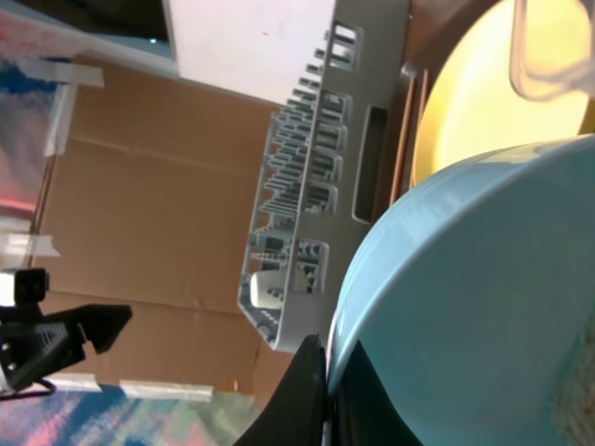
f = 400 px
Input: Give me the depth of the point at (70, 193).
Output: I'd say 1.048 meters.
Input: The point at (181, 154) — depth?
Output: Somewhere near 1.104 meters.
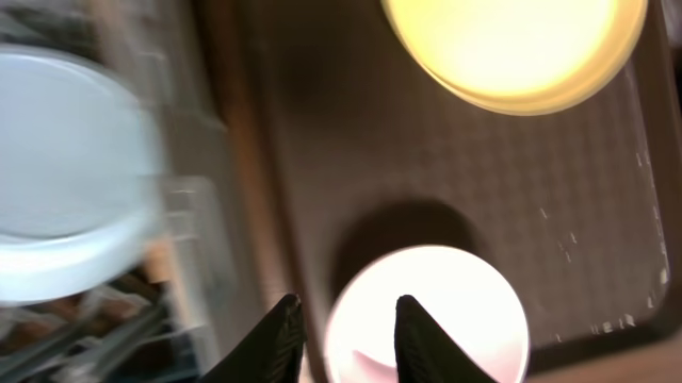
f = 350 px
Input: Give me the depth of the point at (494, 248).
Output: I'd say 0.253 meters.
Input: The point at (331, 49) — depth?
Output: Somewhere near 0.241 meters.
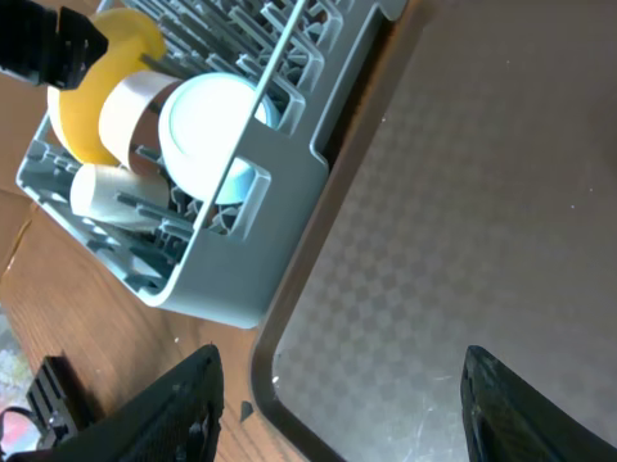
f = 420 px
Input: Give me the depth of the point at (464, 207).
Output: I'd say 0.292 meters.
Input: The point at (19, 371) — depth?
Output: Somewhere near 0.913 meters.
